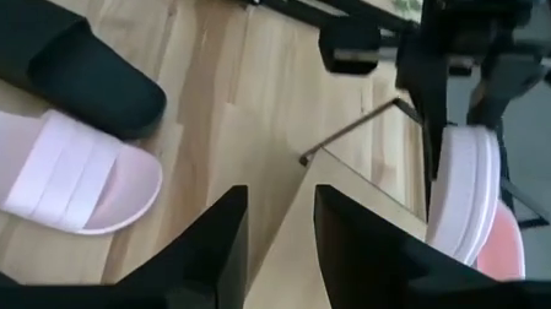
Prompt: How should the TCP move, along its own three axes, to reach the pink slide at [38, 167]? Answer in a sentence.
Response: The fingertips will meet the pink slide at [38, 167] after a gripper-frame move of 7.5 in left, 3.6 in down and 8.4 in forward.

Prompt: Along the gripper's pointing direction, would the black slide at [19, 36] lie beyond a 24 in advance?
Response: No

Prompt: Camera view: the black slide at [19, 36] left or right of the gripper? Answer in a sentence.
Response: The black slide at [19, 36] lies to the gripper's left.

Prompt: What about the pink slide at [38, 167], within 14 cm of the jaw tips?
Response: No

